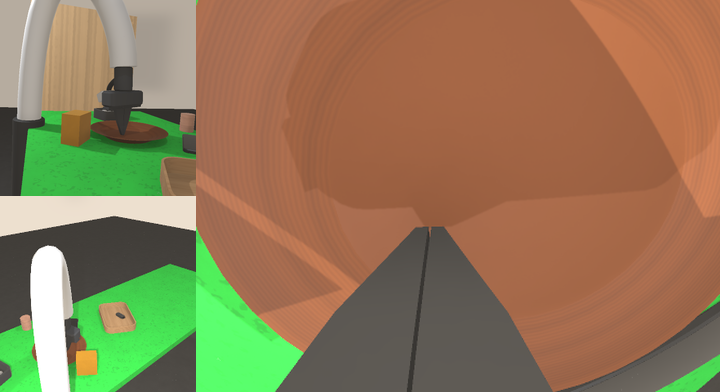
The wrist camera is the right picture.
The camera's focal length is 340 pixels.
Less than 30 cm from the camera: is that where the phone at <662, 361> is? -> yes
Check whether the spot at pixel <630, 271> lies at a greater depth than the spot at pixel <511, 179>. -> yes
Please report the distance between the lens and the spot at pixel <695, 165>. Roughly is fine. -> 9 cm
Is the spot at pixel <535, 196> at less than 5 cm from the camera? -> no
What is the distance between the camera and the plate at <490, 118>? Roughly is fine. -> 9 cm
